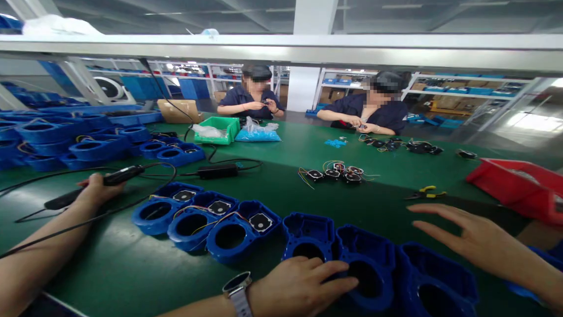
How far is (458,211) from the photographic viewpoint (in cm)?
20.6

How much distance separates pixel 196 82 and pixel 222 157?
6183mm

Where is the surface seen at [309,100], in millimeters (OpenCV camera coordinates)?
(697, -1923, 3781)

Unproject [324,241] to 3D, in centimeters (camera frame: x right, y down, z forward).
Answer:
(8.3, 21.1, 30.0)

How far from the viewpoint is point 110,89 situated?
4.011ft

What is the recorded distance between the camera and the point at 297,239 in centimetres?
30.0

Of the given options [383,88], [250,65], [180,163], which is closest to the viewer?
[180,163]

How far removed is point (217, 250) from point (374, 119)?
113.8cm

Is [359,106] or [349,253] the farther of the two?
[359,106]

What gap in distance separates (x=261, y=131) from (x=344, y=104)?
25.57 inches

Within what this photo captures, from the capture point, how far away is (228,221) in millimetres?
327

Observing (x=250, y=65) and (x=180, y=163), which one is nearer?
(x=180, y=163)

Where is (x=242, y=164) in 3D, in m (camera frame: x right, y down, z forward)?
(-0.152, 0.029, 0.603)

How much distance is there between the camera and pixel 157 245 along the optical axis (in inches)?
13.02

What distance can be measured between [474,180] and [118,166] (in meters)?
1.304

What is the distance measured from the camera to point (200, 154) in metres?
0.621

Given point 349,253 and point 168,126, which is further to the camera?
point 168,126

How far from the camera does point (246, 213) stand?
1.157ft

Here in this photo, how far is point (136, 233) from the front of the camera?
0.349 meters

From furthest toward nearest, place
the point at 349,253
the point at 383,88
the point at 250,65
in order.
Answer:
the point at 250,65, the point at 383,88, the point at 349,253

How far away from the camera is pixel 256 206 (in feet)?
1.219

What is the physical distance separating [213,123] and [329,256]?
913mm

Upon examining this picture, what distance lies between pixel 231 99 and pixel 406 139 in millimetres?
1200
